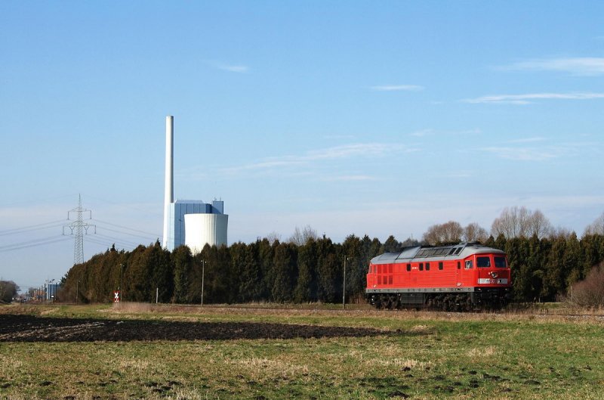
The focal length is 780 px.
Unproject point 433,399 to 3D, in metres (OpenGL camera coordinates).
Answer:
(3.27, -4.95, -19.44)

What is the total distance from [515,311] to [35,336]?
31991 mm

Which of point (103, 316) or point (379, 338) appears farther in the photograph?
point (103, 316)

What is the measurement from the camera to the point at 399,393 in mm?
20297

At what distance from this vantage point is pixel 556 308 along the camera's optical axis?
64.2 metres

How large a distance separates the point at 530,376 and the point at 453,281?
33.8 m

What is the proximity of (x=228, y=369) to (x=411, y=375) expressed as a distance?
6.12 meters

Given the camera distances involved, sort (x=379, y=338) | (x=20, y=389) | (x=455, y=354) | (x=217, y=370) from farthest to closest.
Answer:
(x=379, y=338) → (x=455, y=354) → (x=217, y=370) → (x=20, y=389)

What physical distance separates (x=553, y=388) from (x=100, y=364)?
50.2 ft

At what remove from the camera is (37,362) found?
28281 millimetres

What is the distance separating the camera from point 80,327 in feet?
168

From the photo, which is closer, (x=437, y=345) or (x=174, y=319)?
(x=437, y=345)

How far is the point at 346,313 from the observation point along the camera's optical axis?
193 ft

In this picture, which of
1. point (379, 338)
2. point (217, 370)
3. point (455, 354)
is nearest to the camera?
point (217, 370)

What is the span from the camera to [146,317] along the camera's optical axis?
2621 inches

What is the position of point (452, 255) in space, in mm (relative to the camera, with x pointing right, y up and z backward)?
(11112, -4122, -57719)

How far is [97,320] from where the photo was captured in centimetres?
6041

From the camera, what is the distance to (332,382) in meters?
22.5

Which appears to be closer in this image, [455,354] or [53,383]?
[53,383]

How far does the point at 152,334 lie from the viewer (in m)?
42.4

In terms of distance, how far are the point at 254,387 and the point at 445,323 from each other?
2600cm

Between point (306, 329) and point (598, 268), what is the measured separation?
4418 cm

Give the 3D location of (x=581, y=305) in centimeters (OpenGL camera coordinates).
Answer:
(2192, -822, -6131)
